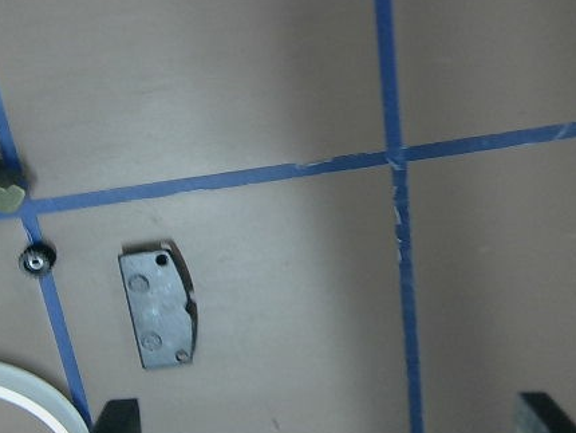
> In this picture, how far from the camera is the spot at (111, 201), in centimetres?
41.9 cm
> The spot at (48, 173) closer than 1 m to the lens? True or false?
True
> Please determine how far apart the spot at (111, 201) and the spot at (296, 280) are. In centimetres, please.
13.9 cm
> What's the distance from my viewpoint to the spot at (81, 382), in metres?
0.468 m
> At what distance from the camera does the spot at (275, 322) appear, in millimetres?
454 mm
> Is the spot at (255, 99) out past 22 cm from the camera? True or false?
True
